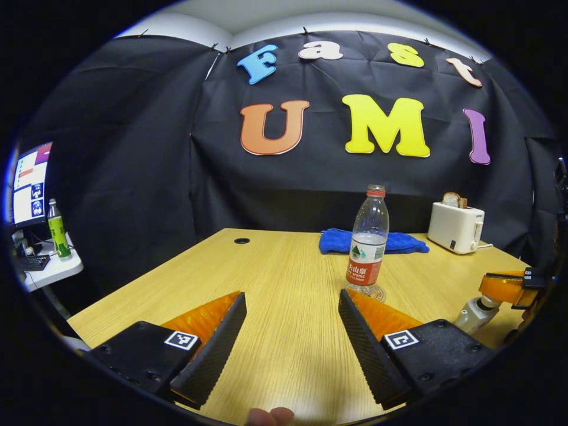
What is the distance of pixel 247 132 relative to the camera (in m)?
0.69

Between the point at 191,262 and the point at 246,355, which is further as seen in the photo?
the point at 191,262

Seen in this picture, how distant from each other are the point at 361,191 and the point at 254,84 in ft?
2.37

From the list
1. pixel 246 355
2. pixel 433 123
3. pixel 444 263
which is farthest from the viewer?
pixel 433 123

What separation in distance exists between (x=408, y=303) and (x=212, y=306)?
0.30 m

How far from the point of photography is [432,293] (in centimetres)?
24.2

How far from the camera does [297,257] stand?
1.515 ft

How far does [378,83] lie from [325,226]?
2.534 ft

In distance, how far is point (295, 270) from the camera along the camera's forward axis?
389mm

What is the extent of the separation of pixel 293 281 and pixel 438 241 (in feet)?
1.64

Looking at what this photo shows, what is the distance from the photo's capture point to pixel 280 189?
69.9 centimetres

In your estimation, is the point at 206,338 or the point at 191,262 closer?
the point at 206,338

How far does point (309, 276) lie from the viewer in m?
0.36

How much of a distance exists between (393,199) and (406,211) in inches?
3.33

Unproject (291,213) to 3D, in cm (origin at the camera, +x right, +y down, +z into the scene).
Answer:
(3.0, 0.4, 71.4)

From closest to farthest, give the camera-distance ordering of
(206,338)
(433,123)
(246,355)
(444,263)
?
(206,338) < (246,355) < (444,263) < (433,123)

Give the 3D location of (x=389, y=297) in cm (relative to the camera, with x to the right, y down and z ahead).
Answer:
(18.1, 16.7, 26.0)

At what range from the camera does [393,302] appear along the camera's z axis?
0.802 ft

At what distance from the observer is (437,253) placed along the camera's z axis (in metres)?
0.41

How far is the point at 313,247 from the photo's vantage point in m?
0.54

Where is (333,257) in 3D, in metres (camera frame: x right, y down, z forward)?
(0.126, 0.129, 0.455)

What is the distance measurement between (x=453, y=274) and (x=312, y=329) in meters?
0.36

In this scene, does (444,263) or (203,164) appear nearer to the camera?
(444,263)
